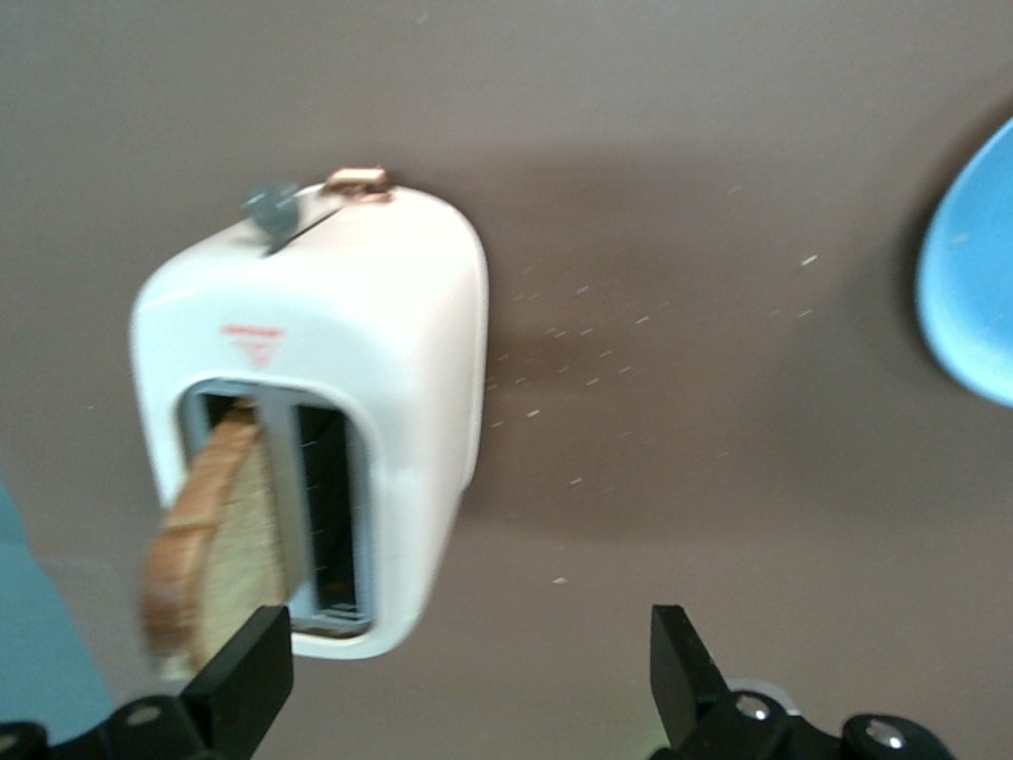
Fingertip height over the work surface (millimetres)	258
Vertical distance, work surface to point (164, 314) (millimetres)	162
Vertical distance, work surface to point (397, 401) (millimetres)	162
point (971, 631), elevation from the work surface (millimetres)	0
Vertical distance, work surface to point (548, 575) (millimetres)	0
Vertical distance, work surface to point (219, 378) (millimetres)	162
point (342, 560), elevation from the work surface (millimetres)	147
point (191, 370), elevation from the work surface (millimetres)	163
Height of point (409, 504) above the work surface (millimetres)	161
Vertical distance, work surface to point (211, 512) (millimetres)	203
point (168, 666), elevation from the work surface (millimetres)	236
